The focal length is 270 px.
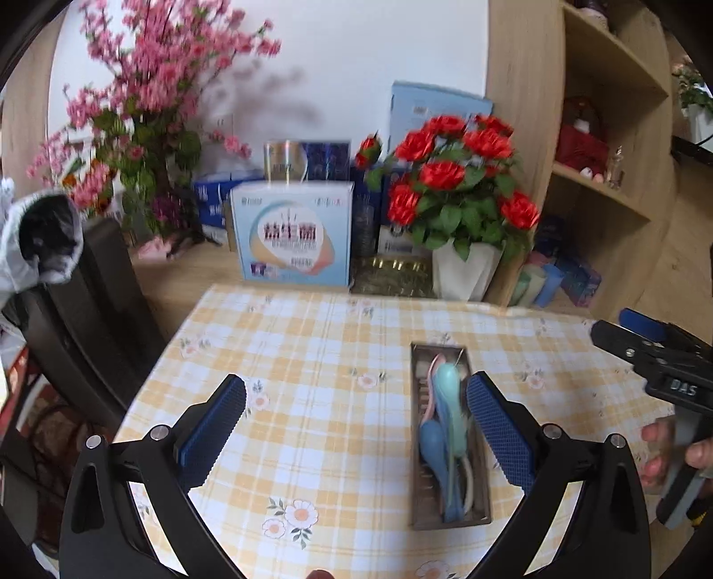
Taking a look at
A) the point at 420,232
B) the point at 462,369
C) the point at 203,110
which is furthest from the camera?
the point at 203,110

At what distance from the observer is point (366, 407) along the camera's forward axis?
372 millimetres

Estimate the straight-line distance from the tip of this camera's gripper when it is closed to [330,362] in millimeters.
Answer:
319

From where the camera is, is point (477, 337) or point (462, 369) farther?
point (477, 337)

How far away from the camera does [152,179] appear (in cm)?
62.6

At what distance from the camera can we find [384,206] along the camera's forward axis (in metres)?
0.719

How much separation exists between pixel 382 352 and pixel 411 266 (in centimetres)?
36.3

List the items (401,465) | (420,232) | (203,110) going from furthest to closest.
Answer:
(203,110) > (420,232) > (401,465)

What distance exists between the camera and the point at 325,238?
59.3 centimetres

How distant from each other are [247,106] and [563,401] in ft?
3.594

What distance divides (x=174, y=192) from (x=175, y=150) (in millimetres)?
146

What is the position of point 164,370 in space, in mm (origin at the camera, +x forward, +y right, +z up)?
(382, -333, -131)

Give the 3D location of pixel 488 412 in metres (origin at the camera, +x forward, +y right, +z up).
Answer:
(0.088, 0.050, -0.044)

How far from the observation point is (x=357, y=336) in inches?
19.41

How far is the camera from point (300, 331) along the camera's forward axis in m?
0.492

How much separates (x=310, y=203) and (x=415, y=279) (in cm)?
33.4

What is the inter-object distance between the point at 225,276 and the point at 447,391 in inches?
24.01

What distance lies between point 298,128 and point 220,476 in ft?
2.786

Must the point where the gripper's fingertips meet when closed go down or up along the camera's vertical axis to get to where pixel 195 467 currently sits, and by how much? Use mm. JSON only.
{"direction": "down", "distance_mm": 17}

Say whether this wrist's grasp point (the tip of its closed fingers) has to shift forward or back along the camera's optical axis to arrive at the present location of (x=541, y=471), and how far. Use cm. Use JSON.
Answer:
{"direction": "back", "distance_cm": 8.3}

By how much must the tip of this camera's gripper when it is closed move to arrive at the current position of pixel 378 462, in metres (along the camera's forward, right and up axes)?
(0.172, 0.031, -0.178)

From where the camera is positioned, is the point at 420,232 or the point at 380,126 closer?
the point at 420,232

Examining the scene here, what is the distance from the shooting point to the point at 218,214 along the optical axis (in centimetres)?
77.3

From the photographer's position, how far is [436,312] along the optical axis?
21.87 inches

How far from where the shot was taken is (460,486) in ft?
0.850

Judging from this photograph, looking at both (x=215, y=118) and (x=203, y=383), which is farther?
(x=215, y=118)

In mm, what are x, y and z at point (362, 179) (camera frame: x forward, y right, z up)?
(674, 22, 305)
